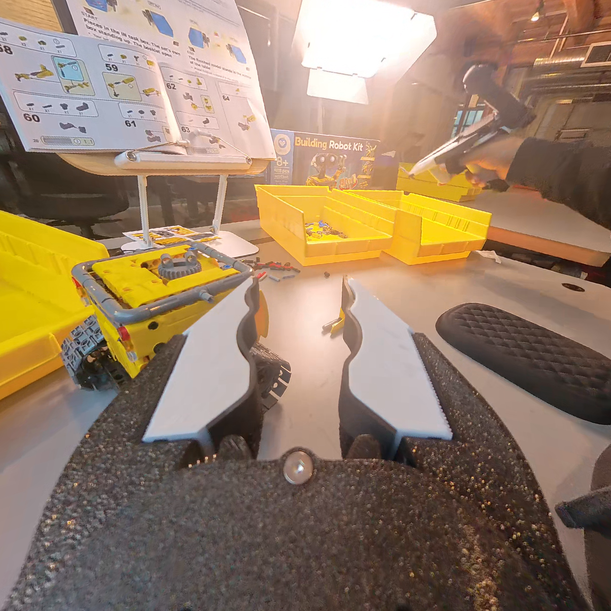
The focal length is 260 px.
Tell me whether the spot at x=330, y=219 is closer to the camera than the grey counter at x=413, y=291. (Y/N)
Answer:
N
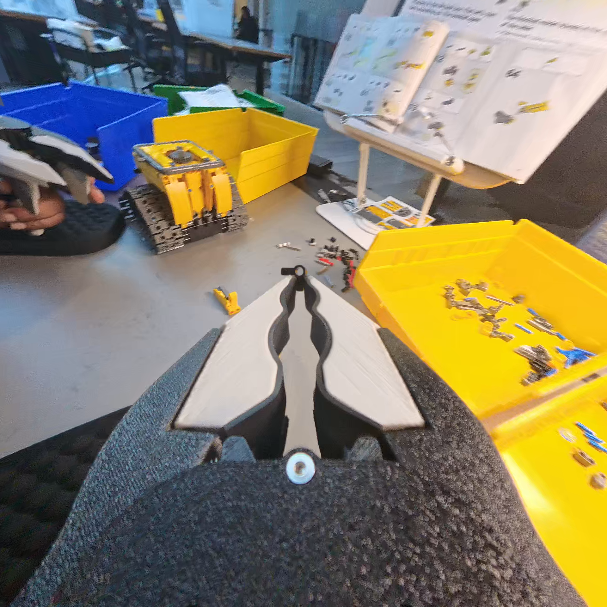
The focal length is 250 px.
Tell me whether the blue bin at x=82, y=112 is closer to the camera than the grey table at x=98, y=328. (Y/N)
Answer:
N
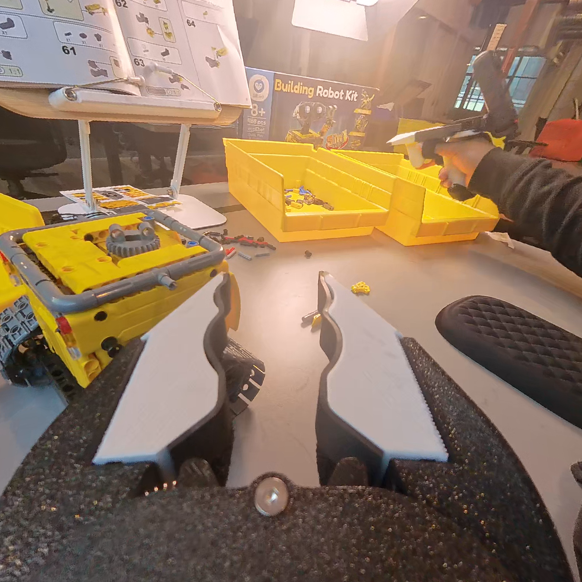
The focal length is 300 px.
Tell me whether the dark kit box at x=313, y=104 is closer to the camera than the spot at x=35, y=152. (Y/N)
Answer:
Y
